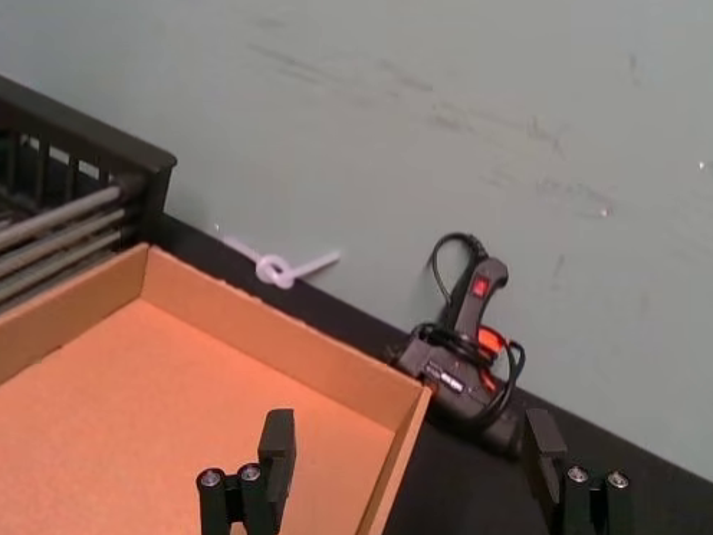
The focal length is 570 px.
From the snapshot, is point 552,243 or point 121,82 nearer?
point 552,243

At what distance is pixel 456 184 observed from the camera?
1.271 ft

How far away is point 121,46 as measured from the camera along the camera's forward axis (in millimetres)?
443

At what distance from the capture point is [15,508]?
241 mm

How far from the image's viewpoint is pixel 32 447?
0.266 m

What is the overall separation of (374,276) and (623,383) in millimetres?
198

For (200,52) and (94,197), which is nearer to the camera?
(94,197)

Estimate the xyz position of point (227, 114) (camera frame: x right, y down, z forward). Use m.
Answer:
(-0.096, -0.116, 0.431)

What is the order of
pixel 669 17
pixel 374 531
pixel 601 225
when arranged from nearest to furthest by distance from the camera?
pixel 374 531
pixel 669 17
pixel 601 225

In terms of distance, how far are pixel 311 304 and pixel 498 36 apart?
230 millimetres

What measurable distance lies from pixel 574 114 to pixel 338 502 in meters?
0.266

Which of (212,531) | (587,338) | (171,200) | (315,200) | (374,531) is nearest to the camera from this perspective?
(212,531)

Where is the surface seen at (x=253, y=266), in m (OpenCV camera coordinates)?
(-0.081, -0.001, 0.455)

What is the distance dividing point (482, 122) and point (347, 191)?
0.110 metres

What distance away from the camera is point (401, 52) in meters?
0.369

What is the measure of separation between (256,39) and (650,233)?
11.81 inches

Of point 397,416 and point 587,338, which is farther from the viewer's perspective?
point 587,338

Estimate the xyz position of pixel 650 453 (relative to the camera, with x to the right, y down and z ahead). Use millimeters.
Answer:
(219, 139, 408)

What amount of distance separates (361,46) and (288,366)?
21.5 centimetres

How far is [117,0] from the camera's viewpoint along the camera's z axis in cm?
43.1

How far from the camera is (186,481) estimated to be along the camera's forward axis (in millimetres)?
276

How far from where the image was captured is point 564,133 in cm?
35.1

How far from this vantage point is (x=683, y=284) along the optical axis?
1.176 ft
